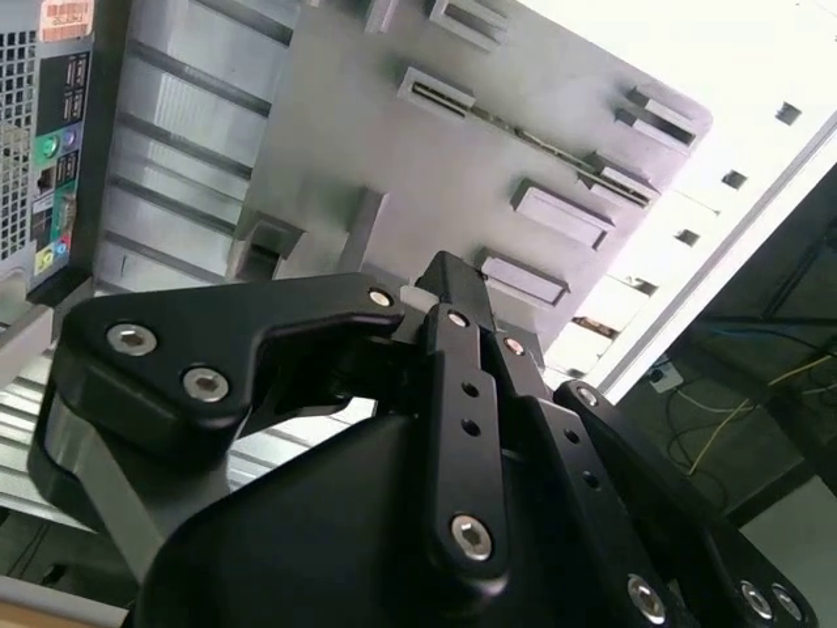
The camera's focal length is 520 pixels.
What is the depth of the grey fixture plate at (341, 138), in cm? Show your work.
True size ≈ 20.6 cm
Edge pixels: (277, 97), (647, 209)
Apparent size = √((647 - 277)² + (209 - 97)²) = 387 px
Depth = focal length × true size / apparent size = 520 × 20.6 / 387 = 27.7 cm
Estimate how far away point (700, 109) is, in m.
0.265
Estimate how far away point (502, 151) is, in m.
0.283
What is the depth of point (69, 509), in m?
0.083
